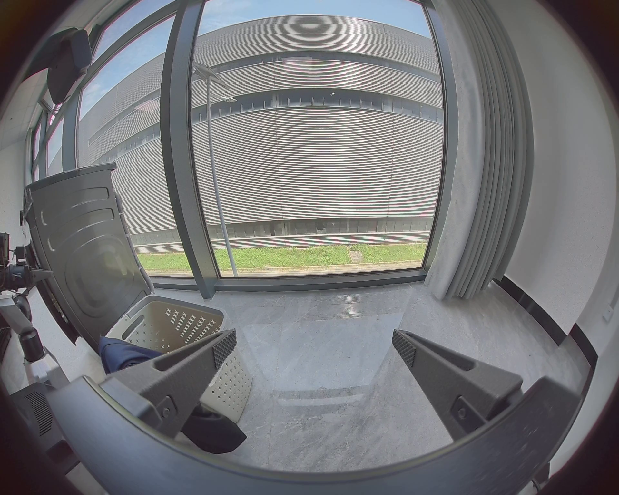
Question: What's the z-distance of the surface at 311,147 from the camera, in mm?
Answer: 747

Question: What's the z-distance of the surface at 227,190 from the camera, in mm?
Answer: 818

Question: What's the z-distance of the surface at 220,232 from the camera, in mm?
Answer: 918

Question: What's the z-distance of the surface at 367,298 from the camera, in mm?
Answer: 904

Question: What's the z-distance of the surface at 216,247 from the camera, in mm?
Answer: 959

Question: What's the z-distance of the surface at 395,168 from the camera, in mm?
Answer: 794

